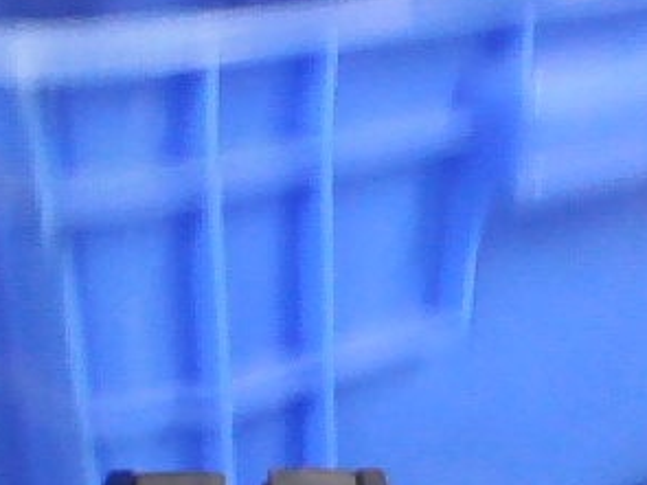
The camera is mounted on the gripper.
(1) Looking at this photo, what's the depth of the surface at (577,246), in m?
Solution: It's roughly 0.285 m from the lens.
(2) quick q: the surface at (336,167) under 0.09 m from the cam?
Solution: No
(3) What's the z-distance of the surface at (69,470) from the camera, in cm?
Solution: About 22.1 cm from the camera.
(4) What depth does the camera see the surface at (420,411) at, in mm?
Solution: Its depth is about 269 mm.
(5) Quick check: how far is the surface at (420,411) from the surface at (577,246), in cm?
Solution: Best guess: 5.9 cm.
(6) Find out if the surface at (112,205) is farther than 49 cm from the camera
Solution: No
